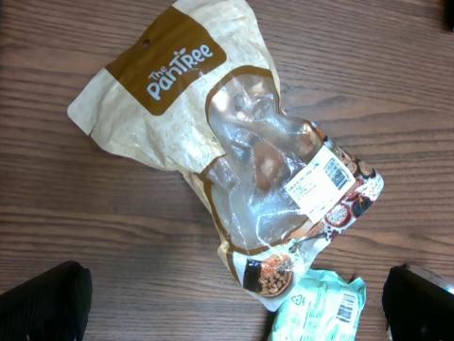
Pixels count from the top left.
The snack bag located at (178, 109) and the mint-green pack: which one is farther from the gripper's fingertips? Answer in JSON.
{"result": "mint-green pack"}
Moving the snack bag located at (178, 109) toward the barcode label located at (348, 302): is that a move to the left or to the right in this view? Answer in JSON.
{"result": "right"}
